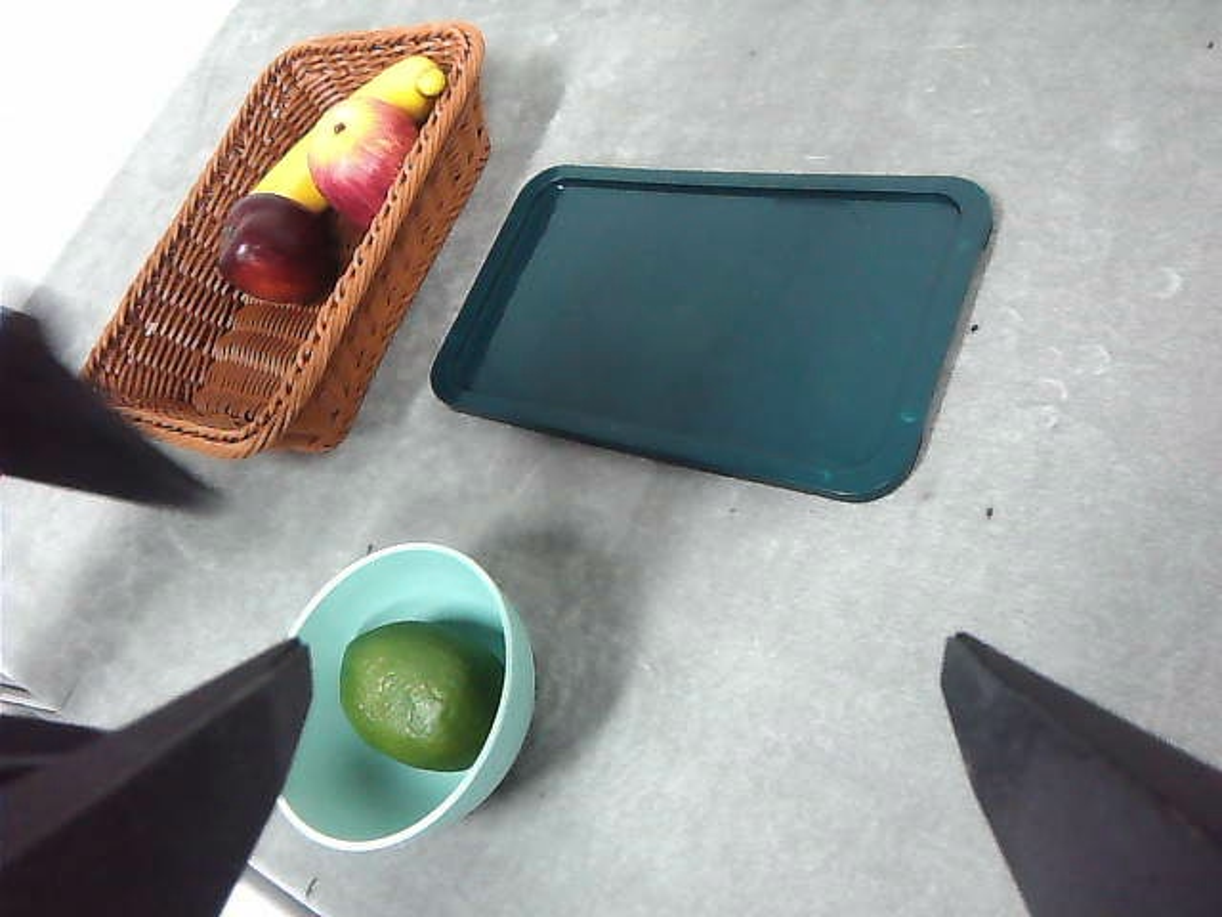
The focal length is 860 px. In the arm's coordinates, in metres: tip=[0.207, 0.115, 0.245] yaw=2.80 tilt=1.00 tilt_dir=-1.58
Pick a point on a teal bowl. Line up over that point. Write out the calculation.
Teal bowl: pixel (350, 797)
Going straight down, the gripper lands at: (915, 854)
Offset right in the picture ≈ -0.213 m
Offset up in the picture ≈ 0.025 m
Picture right, in the arm's axes = (cos(yaw), sin(yaw)) = (cos(2.80), sin(2.80)) = (-0.942, 0.335)
Picture up, in the arm's axes = (-sin(yaw), cos(yaw)) = (-0.335, -0.942)
Move = offset right * picture right + offset up * picture up = -0.213 * (-0.942, 0.335) + 0.025 * (-0.335, -0.942) = (0.192, -0.095) m
New position = tip + move = (0.207, 0.115) + (0.192, -0.095) = (0.399, 0.020) m
Distance to move = sqrt(0.192^2 + (-0.095)^2) = 0.214 m
Already lined up (within 0.02 m)? 0.214 >= 0.02, so no
